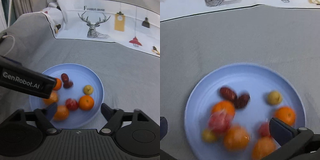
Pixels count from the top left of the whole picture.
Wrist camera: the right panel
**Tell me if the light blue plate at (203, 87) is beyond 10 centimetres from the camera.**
yes

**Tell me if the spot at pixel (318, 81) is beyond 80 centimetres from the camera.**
no

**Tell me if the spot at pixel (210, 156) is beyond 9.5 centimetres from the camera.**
yes

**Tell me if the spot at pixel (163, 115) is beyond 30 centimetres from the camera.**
no

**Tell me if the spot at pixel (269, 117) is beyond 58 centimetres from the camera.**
no

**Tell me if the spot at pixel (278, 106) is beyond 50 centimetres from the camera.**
no

